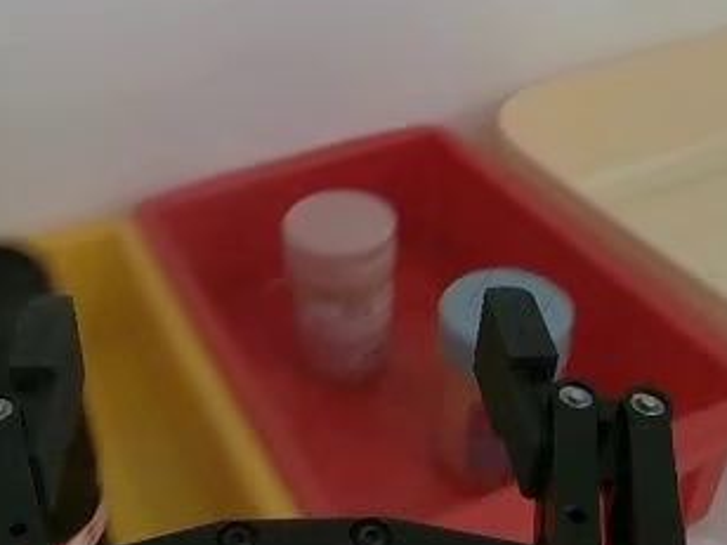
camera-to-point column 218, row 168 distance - 47 centimetres.
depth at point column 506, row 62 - 54 centimetres.
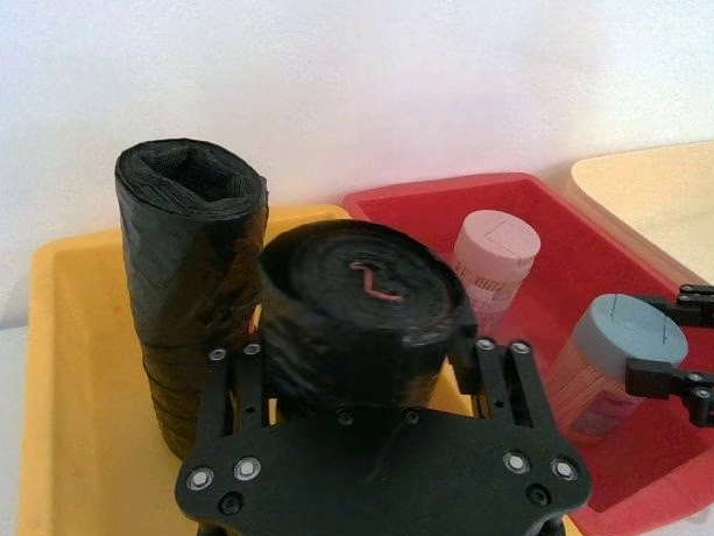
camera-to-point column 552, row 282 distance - 40 centimetres.
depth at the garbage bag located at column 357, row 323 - 12 centimetres.
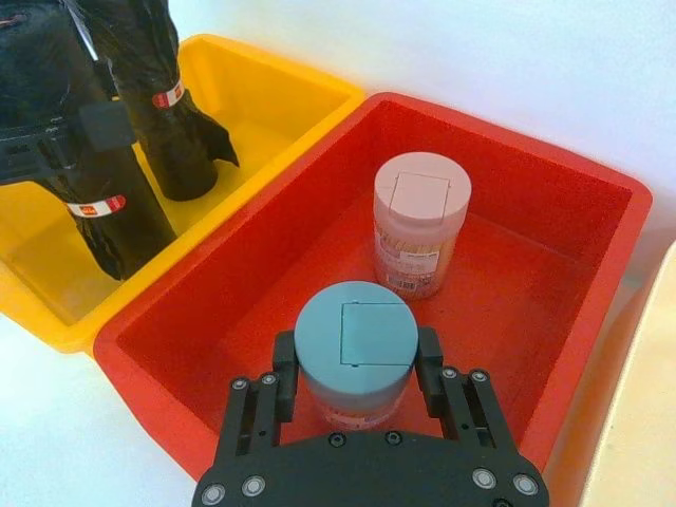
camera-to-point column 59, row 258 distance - 30 centimetres.
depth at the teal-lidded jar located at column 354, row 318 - 15 centimetres.
